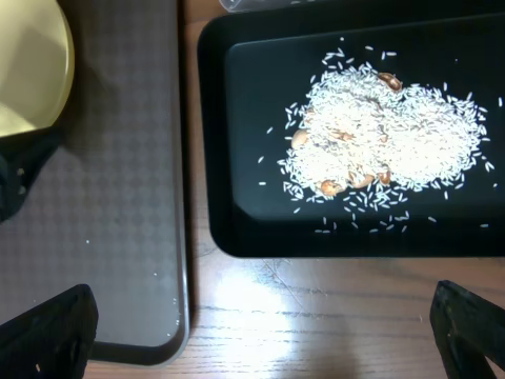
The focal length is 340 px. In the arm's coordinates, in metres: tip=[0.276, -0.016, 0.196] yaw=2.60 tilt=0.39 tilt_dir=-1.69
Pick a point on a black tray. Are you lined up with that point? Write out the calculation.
Black tray: pixel (499, 47)
Spot straight below the gripper: (297, 210)
Offset right in the picture ≈ 0.151 m
Offset up in the picture ≈ 0.128 m
Picture right, in the arm's axes = (cos(yaw), sin(yaw)) = (cos(2.60), sin(2.60)) = (-0.857, 0.516)
Picture up, in the arm's axes = (-sin(yaw), cos(yaw)) = (-0.516, -0.857)
Move = offset right * picture right + offset up * picture up = 0.151 * (-0.857, 0.516) + 0.128 * (-0.516, -0.857) = (-0.195, -0.032) m
Goal = tip + move = (0.276, -0.016) + (-0.195, -0.032) = (0.081, -0.048) m
Length of the move = sqrt((-0.195)^2 + (-0.032)^2) = 0.198 m
Lined up (within 0.02 m)? 0.198 >= 0.02, so no
